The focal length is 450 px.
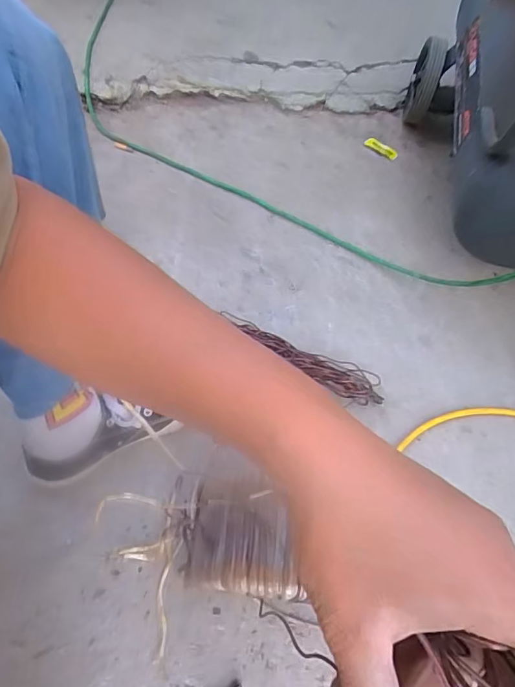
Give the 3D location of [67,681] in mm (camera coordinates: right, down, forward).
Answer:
(-204, 363, 487)

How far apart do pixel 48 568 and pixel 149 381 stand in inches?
17.00

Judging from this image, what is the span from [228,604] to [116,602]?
0.128m

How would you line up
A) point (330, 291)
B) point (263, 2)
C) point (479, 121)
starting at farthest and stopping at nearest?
point (263, 2)
point (330, 291)
point (479, 121)

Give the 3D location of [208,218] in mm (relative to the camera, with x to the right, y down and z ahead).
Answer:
(-85, -217, 790)

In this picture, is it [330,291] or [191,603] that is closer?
[191,603]

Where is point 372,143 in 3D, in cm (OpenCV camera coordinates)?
(21.9, -38.0, 86.3)

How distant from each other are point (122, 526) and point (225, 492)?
207 millimetres

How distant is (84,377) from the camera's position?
0.251 m

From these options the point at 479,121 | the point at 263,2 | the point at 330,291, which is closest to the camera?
the point at 479,121

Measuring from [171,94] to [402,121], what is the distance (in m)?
0.459

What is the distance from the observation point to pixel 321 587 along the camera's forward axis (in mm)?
170

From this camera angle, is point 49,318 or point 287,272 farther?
point 287,272

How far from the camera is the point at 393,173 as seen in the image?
2.779 ft

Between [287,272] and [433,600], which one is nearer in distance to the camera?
[433,600]

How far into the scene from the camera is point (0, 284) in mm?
244

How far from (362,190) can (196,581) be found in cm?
67.2

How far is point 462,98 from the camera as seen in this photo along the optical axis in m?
0.673

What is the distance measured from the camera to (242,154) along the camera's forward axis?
2.749 ft

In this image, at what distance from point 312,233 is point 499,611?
2.245ft

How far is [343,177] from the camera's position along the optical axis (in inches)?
32.53

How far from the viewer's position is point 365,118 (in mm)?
884

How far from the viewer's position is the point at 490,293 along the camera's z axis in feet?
2.396
